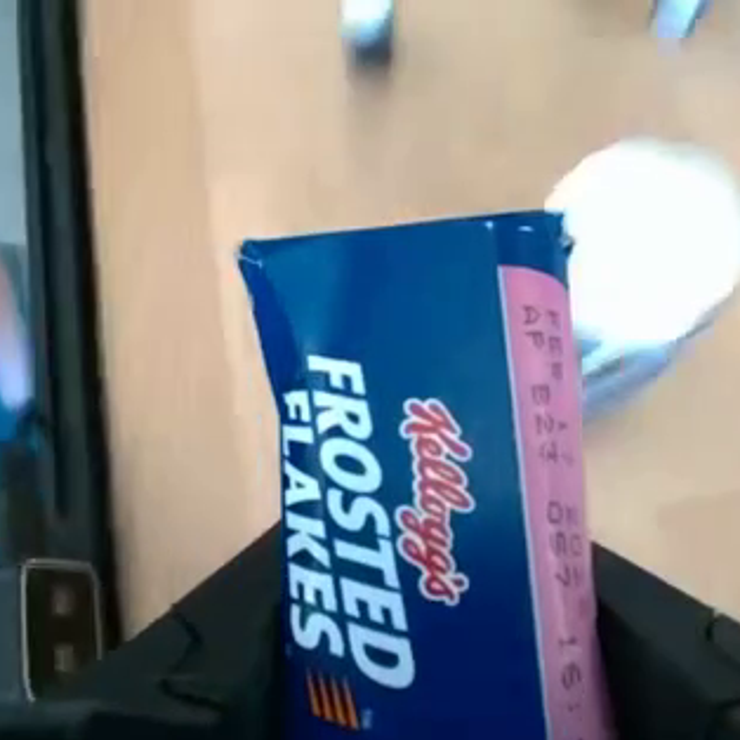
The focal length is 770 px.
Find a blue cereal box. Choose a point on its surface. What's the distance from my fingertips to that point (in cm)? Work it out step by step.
Where the fingertips would meet: at (426, 550), depth ≈ 10.9 cm
Blue cereal box: at (446, 734), depth ≈ 7.0 cm
Forward = object depth - fingertip depth = 7.0 - 10.9 = -3.9 cm
Right of the fingertips ≈ -0.2 cm
Down from the fingertips ≈ 1.0 cm
Total distance = √(forward² + right² + down²) = √((-3.9)² + (-0.2)² + 1.0²) = 4.0 cm
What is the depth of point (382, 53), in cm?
30.7
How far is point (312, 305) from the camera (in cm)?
7.6
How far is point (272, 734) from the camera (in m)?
0.08
